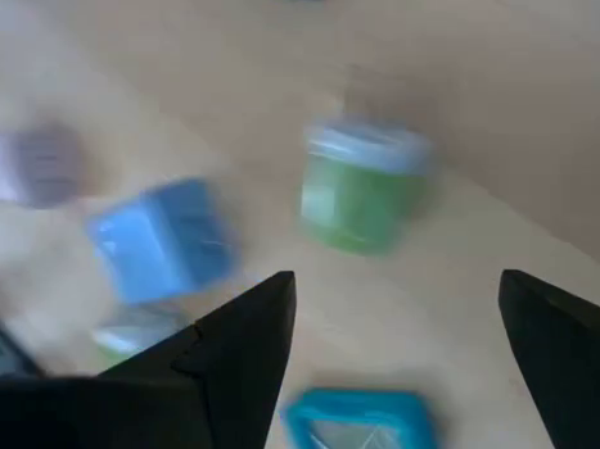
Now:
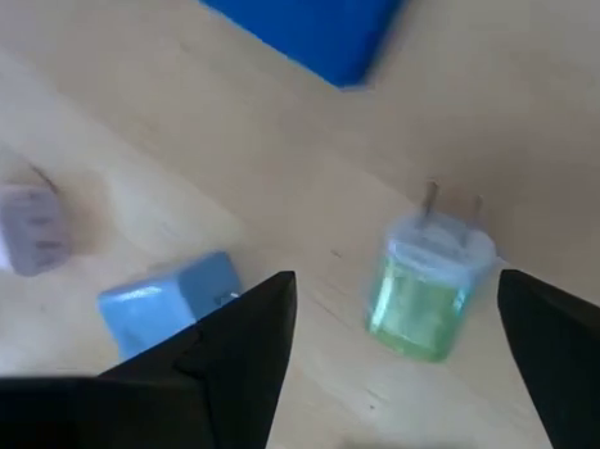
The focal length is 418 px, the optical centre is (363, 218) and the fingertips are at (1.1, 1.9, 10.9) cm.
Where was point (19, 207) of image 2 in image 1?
[29, 146]
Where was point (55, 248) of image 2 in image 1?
[61, 183]
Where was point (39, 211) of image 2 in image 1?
[47, 150]
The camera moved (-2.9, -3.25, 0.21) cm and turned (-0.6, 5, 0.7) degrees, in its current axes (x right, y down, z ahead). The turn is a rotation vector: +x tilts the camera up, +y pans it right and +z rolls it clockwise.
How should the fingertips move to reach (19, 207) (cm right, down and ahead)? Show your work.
Same point in image 1: (29, 146)
Lens distortion: small
With the camera's turn undone = (29, 146) rotated by (0.6, -5, -0.7) degrees = (-37, 140)
Shift in y = 140 - 207 = -67 px
Pixels from centre = 140 - 218 = -78 px
Depth = (focal length * move down - pixels from centre * move ahead) / shift = (418 * (-3.25) - (-78) * 0.21) / (-67) = (-1358.5 - (-16.38)) / (-67) = -1342.12 / (-67) = 20.0 cm
Right of the camera = (x - centre x) * depth / focal length = (19 - 363) * 20.0 / 418 = -16.5 cm
Down from the camera = (y - centre y) * depth / focal length = (207 - 218) * 20.0 / 418 = -0.5 cm
Offset = (right, down, depth) - fingertips = (-16.5, -0.5, 20.0) - (1.1, 1.9, 10.9) = (-17.6, -2.4, 9.1) cm
Would the fingertips close on that exact spot? no
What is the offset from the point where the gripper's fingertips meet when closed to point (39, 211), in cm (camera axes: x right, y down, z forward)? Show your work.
Same point in image 1: (47, 150)
Lens distortion: small
With the camera's turn undone = (47, 150) rotated by (0.6, -5, -0.7) degrees = (-16, 145)
Shift in y = 145 - 211 = -66 px
Pixels from centre = 145 - 218 = -73 px
Depth = (focal length * move down - pixels from centre * move ahead) / shift = (418 * (-3.25) - (-73) * 0.21) / (-66) = (-1358.5 - (-15.33)) / (-66) = -1343.17 / (-66) = 20.4 cm
Right of the camera: about -16.0 cm
Down from the camera: about -0.3 cm
Offset = (right, down, depth) - fingertips = (-16.0, -0.3, 20.4) - (1.1, 1.9, 10.9) = (-17.1, -2.2, 9.5) cm
Would the fingertips close on that exact spot? no
